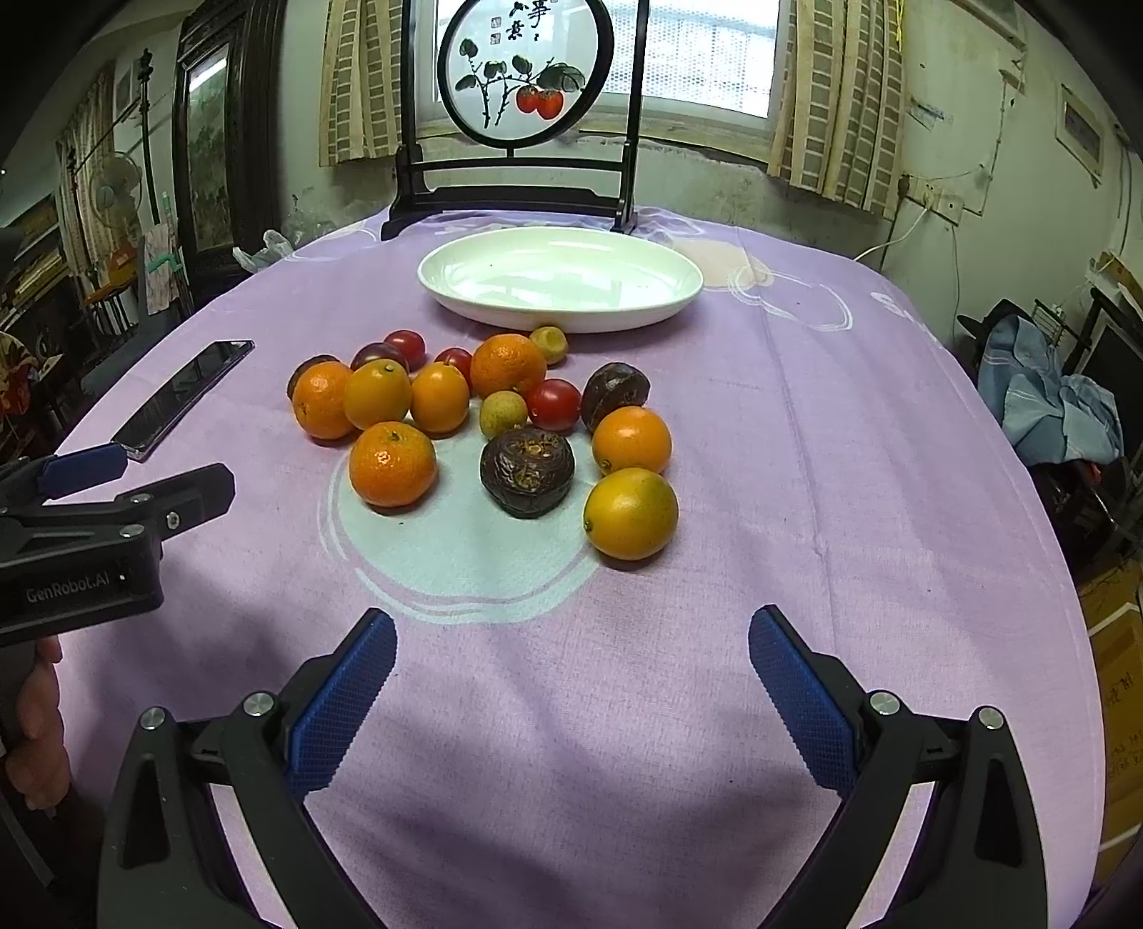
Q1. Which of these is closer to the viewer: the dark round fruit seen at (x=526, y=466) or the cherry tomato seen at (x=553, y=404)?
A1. The dark round fruit

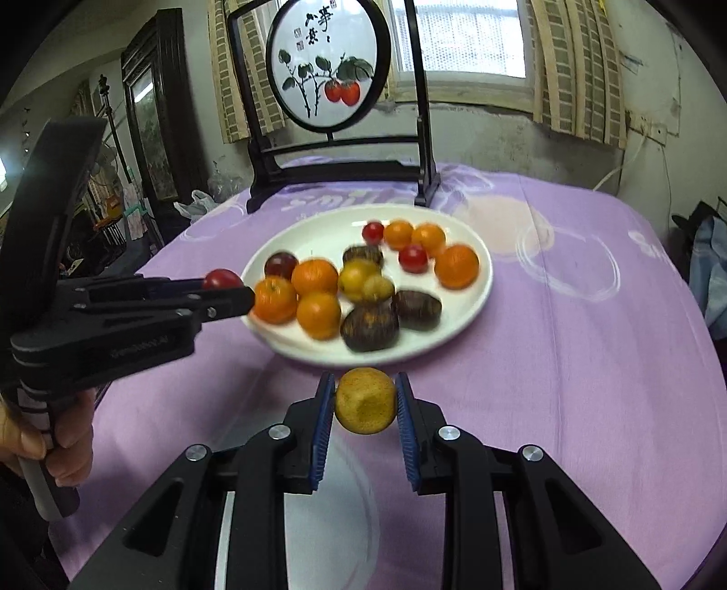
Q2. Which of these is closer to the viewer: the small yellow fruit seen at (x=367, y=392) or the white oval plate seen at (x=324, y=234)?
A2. The small yellow fruit

